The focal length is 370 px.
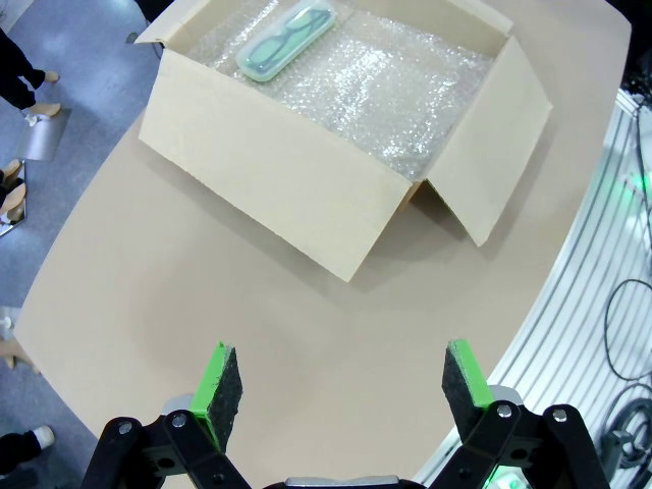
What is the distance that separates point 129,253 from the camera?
1.464 feet

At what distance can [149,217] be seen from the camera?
1.484 feet

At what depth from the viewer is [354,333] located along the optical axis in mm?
421

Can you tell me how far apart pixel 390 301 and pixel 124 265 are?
1.141 feet

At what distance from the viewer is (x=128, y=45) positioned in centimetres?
158.0

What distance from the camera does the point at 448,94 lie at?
44.4cm

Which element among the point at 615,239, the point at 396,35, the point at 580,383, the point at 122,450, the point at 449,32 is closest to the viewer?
the point at 122,450

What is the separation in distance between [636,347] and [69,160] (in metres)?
2.204

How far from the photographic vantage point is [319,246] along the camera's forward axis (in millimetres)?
399

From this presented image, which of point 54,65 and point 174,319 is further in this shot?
point 54,65

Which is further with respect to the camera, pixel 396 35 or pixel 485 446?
pixel 396 35

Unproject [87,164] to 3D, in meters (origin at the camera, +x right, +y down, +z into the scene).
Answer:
(-1.132, -0.406, 1.465)

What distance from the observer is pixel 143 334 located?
0.430m

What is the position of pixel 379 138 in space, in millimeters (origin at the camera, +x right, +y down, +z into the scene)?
(66, -138, 436)

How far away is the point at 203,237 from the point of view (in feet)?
1.461

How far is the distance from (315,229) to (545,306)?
437mm

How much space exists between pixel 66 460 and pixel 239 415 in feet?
5.264
